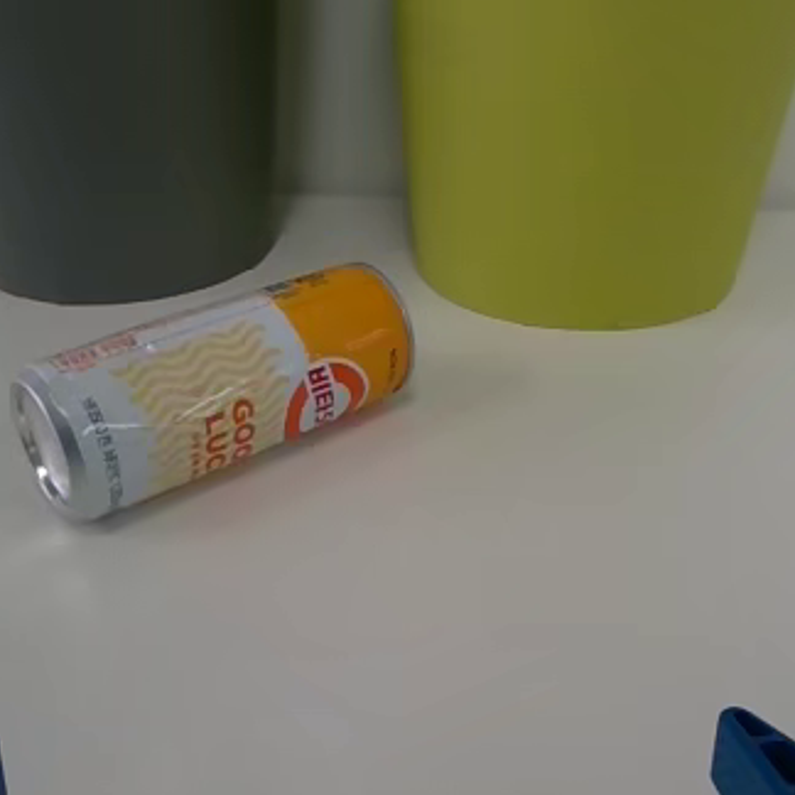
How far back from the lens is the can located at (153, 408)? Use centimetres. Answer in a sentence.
The distance from the camera to the can located at (153, 408) is 29.6 cm.
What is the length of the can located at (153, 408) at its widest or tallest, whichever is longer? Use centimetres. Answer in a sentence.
The span of the can located at (153, 408) along its longest direction is 14.0 cm.
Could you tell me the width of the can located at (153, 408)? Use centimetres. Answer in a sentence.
To grasp the can located at (153, 408), the gripper must open about 5.1 cm.
